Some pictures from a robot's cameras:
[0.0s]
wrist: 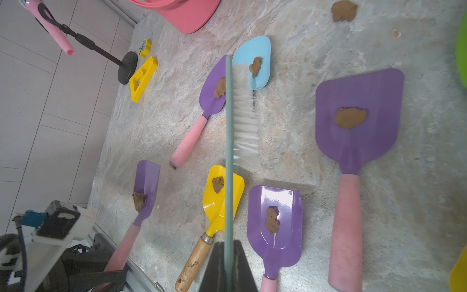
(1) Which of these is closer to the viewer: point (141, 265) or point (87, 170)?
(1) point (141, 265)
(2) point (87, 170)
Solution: 1
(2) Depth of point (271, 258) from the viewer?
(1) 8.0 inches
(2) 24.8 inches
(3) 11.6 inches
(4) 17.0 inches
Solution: 1
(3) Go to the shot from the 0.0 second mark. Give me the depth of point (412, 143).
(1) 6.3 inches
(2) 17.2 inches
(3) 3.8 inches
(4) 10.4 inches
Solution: 1
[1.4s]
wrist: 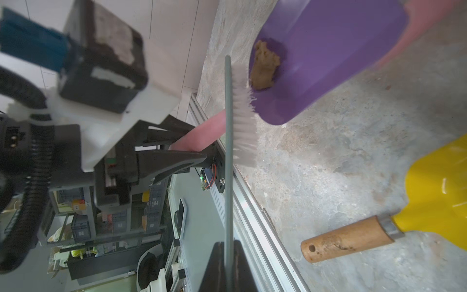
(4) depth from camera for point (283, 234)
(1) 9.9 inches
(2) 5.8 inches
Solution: 1
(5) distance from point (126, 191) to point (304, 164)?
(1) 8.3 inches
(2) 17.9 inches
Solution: 1
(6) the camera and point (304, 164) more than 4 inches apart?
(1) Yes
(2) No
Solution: 1
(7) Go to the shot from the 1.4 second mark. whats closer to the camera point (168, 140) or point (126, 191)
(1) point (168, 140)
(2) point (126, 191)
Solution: 2
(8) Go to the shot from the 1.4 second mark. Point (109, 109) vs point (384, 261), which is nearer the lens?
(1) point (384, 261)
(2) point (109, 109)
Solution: 2
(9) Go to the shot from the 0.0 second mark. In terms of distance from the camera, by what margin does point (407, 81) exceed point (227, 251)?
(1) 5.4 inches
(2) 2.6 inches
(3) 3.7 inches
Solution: 3
